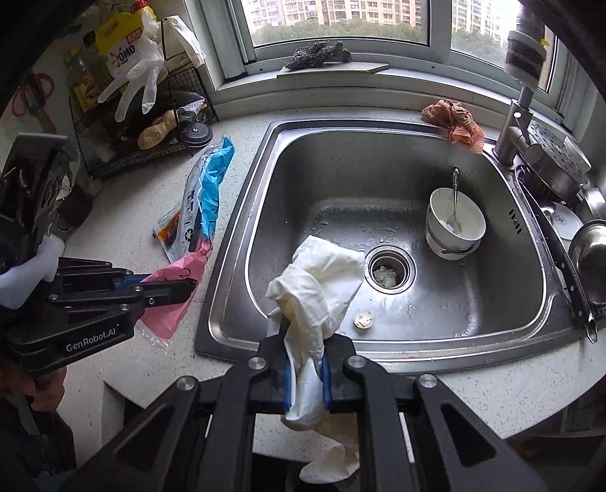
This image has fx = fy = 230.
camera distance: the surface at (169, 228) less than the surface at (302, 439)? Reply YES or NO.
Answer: NO
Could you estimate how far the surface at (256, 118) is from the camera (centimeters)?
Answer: About 41.8cm
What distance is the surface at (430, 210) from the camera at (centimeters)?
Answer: About 35.5cm
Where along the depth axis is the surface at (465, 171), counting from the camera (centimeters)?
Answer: About 34.8cm
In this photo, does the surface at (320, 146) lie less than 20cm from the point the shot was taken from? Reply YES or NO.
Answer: NO
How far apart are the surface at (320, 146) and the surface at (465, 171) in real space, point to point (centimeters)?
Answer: About 29.0cm
